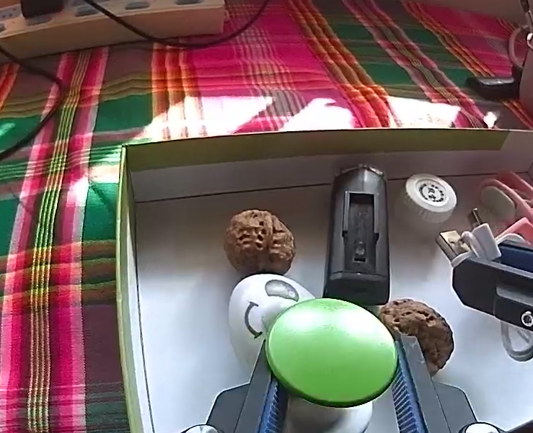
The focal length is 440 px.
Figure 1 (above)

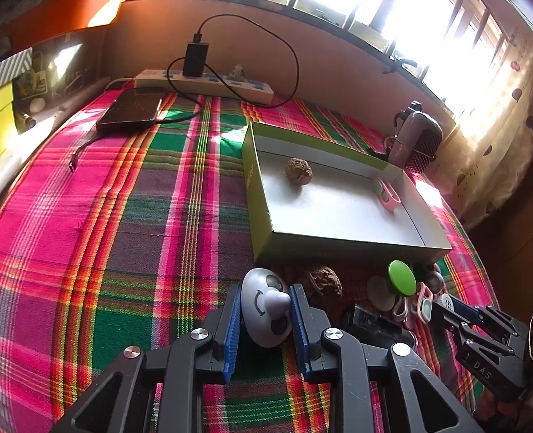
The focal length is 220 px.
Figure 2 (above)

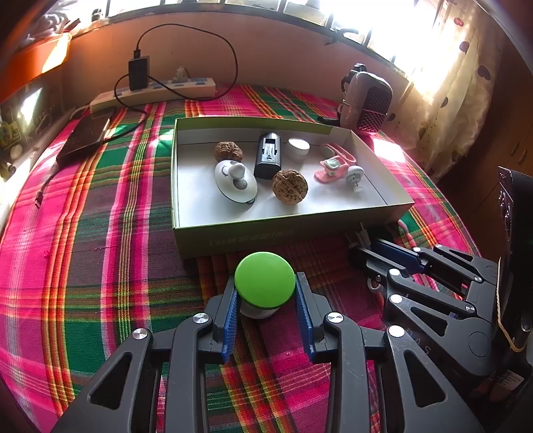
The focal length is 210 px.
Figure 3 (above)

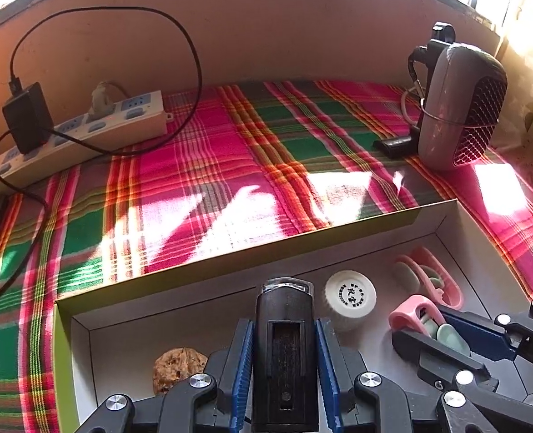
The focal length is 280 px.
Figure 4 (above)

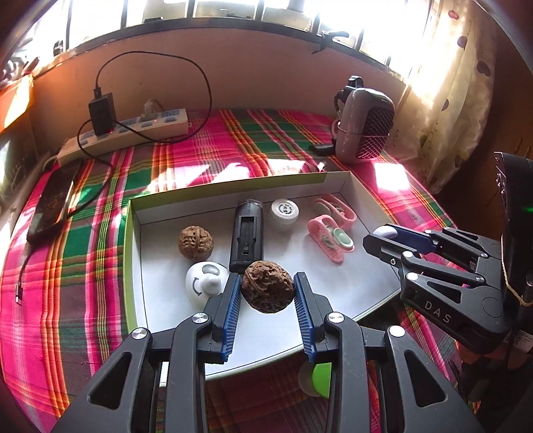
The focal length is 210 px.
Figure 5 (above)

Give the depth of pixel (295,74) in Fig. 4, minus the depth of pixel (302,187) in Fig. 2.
15.8 centimeters
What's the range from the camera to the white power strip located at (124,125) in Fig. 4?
23.5 centimeters
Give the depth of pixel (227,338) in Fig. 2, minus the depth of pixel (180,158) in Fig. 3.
-11.9 centimeters
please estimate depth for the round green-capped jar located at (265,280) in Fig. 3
10.6 centimeters
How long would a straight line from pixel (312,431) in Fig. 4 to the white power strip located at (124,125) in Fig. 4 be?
27.5 centimeters
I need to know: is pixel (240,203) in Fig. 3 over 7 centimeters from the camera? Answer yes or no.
yes
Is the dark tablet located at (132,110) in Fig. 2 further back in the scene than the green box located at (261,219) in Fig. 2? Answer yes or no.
yes
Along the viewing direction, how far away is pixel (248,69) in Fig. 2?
43.2 centimeters
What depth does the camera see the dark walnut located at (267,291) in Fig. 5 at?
10.5 centimeters
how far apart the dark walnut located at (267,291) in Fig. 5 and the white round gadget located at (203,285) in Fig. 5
4.8 centimeters
